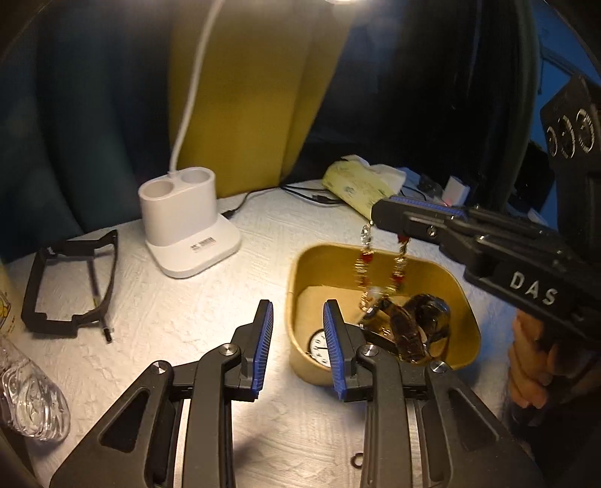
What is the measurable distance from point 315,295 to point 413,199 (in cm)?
12.9

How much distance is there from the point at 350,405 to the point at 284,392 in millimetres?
52

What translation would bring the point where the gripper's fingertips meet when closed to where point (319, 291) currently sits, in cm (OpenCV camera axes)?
(2.1, 1.0, 9.0)

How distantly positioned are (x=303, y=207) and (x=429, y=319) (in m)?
0.241

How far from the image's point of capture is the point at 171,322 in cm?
17.2

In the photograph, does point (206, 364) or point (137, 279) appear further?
point (137, 279)

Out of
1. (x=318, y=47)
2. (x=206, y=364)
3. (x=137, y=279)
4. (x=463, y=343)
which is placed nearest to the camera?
(x=206, y=364)

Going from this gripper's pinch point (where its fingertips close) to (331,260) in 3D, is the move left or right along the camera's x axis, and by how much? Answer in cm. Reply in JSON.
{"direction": "right", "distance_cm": 3.1}

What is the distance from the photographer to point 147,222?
0.674ft

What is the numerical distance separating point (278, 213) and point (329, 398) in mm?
248

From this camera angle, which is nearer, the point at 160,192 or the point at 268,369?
the point at 268,369

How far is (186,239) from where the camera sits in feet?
0.778

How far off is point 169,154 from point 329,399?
1.078 ft

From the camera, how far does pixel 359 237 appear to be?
313 millimetres

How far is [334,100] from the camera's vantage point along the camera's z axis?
364 mm

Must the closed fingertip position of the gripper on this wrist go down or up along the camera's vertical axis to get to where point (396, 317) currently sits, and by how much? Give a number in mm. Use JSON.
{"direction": "down", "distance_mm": 20}

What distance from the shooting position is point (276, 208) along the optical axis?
13.25 inches

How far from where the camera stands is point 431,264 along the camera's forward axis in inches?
8.02

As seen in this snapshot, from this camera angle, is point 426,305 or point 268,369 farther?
point 426,305

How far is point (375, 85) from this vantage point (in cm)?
40.4

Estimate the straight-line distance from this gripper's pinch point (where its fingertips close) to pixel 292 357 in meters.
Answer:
0.049

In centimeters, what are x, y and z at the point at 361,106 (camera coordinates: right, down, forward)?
(13.5, -29.5, 41.5)

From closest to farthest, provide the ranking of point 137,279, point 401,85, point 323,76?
point 137,279 → point 323,76 → point 401,85

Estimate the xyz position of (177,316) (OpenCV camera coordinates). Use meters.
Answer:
(-0.106, 0.063, 0.178)

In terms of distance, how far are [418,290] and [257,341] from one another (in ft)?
0.654

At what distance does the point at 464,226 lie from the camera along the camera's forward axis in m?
0.080

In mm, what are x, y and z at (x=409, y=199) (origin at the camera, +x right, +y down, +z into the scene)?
(67, -28, 126)
